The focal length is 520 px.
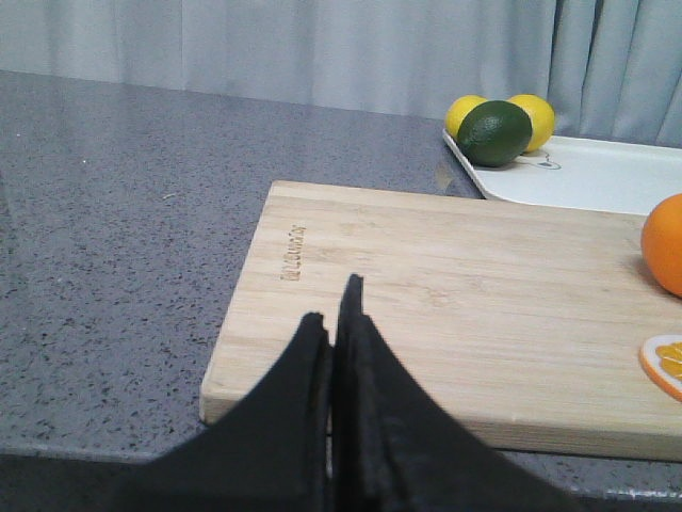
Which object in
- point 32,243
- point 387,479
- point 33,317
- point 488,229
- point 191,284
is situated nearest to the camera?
point 387,479

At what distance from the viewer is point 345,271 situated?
0.29m

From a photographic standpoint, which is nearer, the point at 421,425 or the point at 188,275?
the point at 421,425

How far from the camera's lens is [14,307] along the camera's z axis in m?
0.26

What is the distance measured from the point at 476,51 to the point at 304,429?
75.1 centimetres

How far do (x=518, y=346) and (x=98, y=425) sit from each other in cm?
17.9

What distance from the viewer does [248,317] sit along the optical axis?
240 mm

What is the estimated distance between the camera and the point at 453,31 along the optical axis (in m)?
0.72

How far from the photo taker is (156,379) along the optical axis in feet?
0.72

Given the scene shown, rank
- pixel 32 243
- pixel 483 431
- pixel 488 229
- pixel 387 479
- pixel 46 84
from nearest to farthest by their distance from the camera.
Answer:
pixel 387 479, pixel 483 431, pixel 32 243, pixel 488 229, pixel 46 84

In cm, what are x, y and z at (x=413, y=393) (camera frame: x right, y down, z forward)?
(1.2, 2.6, 8.6)

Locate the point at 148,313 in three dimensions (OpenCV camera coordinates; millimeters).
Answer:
(-97, 40, 262)

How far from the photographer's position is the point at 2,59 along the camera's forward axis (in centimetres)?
74.6

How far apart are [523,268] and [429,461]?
0.27 meters

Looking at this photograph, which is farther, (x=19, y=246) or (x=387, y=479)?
(x=19, y=246)

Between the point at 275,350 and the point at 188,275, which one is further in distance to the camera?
the point at 188,275

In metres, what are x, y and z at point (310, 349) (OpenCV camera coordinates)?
(-0.006, 0.023, 0.103)

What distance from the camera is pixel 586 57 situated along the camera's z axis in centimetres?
74.0

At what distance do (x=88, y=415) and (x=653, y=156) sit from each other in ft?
2.31

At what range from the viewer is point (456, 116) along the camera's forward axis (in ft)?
1.98

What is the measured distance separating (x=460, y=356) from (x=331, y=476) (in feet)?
0.43

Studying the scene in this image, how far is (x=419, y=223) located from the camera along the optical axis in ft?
1.19

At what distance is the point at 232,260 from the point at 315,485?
0.26 metres
